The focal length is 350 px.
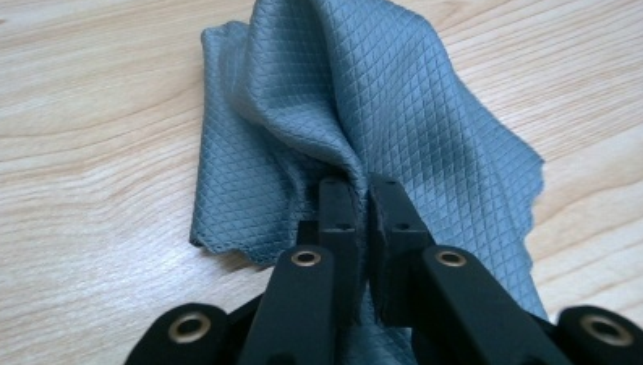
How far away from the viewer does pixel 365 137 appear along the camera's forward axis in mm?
97

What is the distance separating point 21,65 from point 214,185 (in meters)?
0.110

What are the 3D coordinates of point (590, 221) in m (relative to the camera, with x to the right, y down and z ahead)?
(0.094, 0.014, 0.122)

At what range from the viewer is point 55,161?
0.397ft

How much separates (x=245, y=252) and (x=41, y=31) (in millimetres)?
142

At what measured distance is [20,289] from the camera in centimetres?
10.1

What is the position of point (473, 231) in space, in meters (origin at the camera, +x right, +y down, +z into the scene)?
(0.041, 0.013, 0.095)

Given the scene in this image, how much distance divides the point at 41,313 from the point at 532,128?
0.588ft

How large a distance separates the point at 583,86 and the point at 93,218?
0.201m

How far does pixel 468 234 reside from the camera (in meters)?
0.095

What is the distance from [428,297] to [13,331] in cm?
11.1

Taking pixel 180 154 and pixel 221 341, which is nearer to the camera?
pixel 221 341

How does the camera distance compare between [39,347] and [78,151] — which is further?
[78,151]

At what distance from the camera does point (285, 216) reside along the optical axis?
0.102 meters

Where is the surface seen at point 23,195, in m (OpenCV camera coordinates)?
(-0.098, 0.004, 0.115)

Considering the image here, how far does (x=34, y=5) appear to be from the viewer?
15.8 cm

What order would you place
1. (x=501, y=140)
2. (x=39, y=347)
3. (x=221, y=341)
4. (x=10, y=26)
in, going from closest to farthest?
(x=221, y=341) → (x=39, y=347) → (x=501, y=140) → (x=10, y=26)

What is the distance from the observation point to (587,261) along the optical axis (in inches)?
4.54

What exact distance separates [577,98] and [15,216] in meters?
0.217

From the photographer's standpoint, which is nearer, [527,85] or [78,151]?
[78,151]

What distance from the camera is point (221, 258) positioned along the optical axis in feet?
0.340

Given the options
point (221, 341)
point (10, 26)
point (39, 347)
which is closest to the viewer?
point (221, 341)

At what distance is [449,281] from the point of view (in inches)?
2.46
